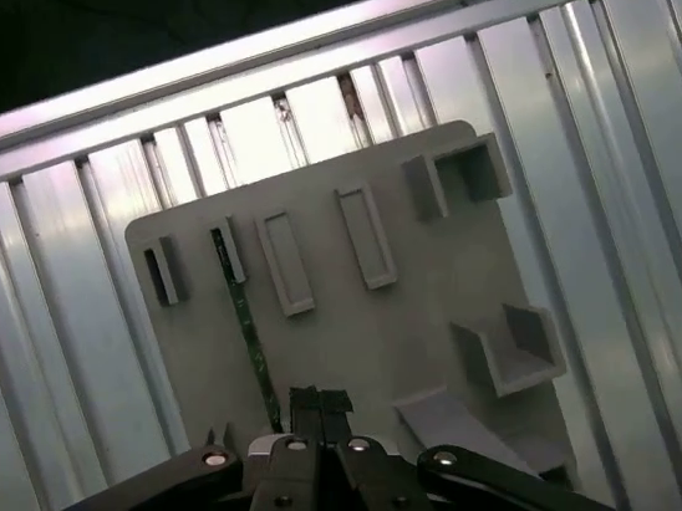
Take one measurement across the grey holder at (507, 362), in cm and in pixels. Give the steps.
True size ≈ 5.1 cm
Edges: (464, 364), (556, 332)
Size in the image = √((556 - 464)² + (364 - 332)²) = 97 px
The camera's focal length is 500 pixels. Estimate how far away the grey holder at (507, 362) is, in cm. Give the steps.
Distance from the camera = focal length × true size / size in the image = 500 × 5.1 / 97 = 26.3 cm
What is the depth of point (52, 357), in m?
0.28
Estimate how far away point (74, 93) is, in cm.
28.1
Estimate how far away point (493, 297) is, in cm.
27.9
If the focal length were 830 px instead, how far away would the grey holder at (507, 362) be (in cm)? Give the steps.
Distance from the camera = focal length × true size / size in the image = 830 × 5.1 / 97 = 43.6 cm
